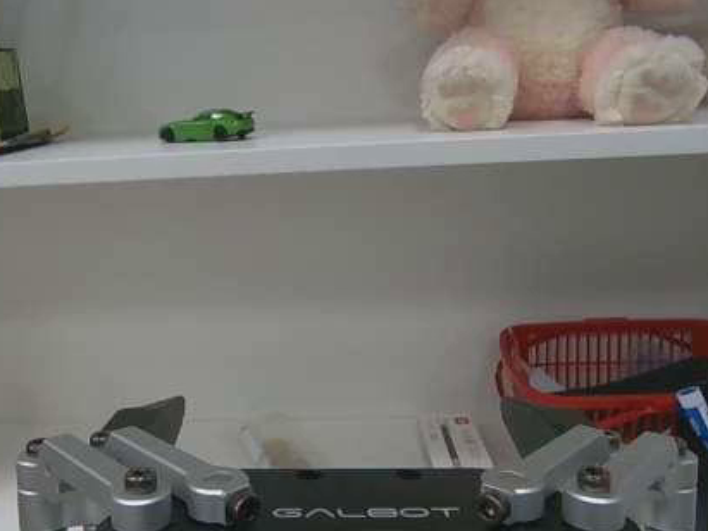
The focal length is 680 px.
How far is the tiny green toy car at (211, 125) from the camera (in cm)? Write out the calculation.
Actual size ≈ 7.7 cm
Opposite edges: (162, 127), (253, 124)
Size in the image = √((253 − 162)² + (127 − 124)²) = 91 px
Depth = focal length × actual size ÷ size in the image = 680 × 7.7 ÷ 91 = 57.5 cm
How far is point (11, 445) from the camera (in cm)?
77.6
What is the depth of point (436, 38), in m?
0.675
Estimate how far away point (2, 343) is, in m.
0.806
